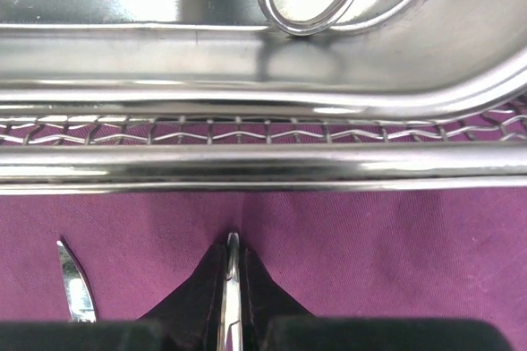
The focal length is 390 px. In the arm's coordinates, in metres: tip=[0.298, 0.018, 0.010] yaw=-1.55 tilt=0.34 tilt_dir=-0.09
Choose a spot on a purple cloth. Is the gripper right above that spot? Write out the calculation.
Purple cloth: pixel (505, 257)
Where the gripper would land: (232, 256)
Offset right in the image: about 0.111 m
Offset up in the image: about -0.005 m
Image right, in the arm's axes = (cos(yaw), sin(yaw)) = (cos(-1.55), sin(-1.55)) = (0.021, -1.000)
Image up, in the arm's axes = (-sin(yaw), cos(yaw)) = (1.000, 0.021)
Move = offset right * image right + offset up * image up = 0.111 * (0.021, -1.000) + (-0.005) * (1.000, 0.021) = (-0.003, -0.111) m
Target = tip + move = (0.298, 0.018) + (-0.003, -0.111) = (0.295, -0.093) m
Length of the move = sqrt((-0.003)^2 + (-0.111)^2) = 0.111 m
Lined up (within 0.02 m)? 0.111 >= 0.02, so no
